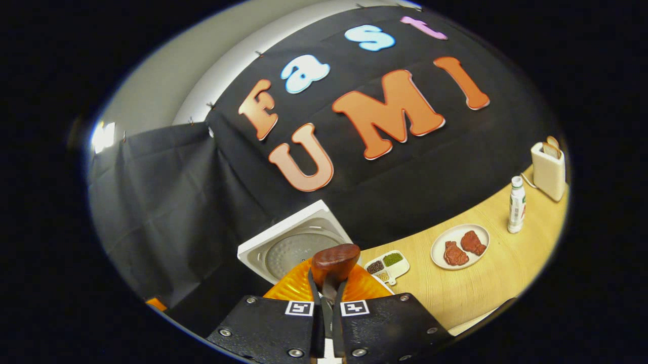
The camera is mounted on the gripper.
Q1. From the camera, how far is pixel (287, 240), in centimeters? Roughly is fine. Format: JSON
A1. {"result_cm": 25}

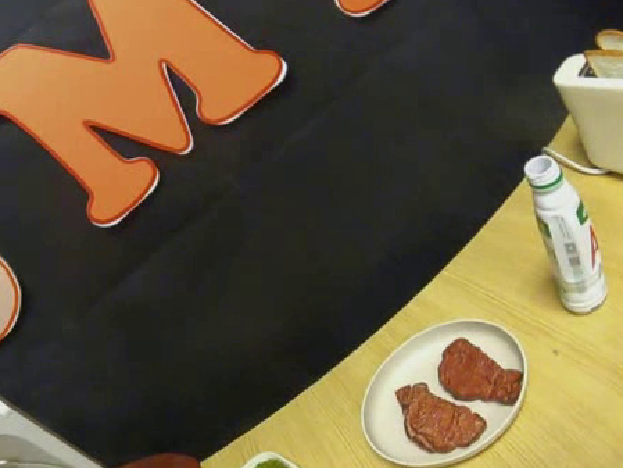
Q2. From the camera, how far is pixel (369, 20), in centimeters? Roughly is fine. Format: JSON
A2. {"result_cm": 59}

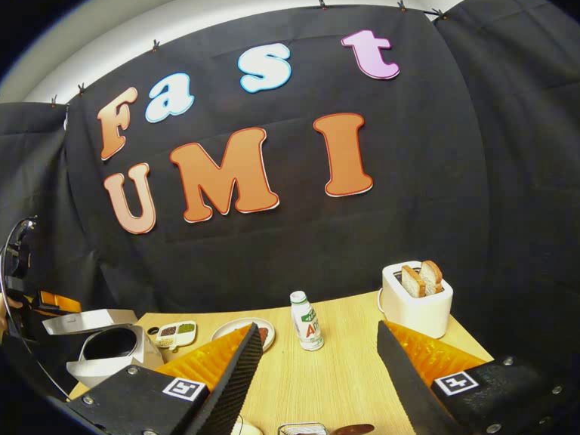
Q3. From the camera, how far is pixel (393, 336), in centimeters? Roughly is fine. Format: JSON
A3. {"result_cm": 11}

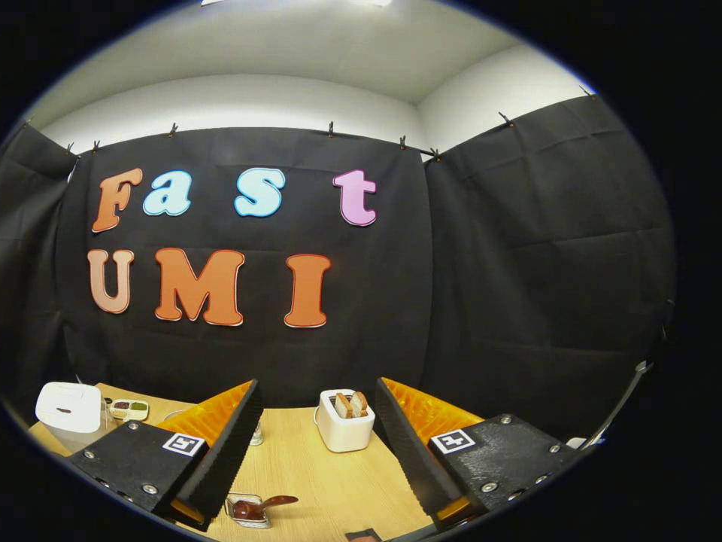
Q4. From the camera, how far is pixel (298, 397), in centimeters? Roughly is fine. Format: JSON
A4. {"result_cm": 79}

